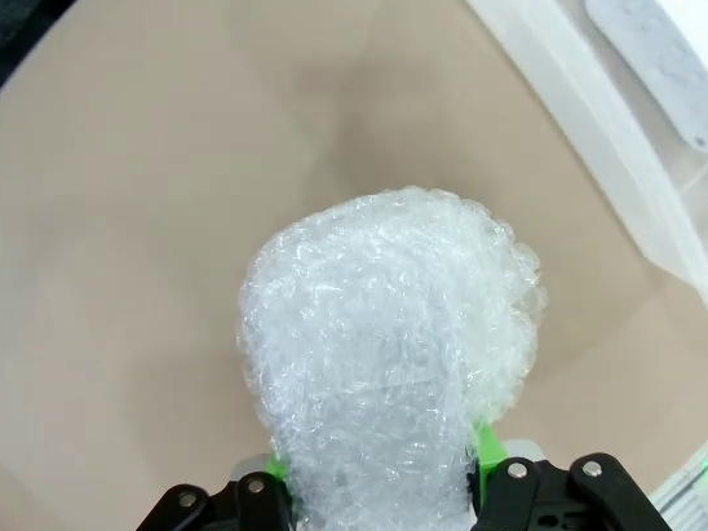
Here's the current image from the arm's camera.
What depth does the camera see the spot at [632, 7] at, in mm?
210
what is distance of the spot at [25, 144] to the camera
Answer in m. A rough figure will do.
0.26
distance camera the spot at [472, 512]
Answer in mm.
109
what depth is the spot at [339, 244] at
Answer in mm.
107
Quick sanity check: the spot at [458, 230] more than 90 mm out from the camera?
Yes
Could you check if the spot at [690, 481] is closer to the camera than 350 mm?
No
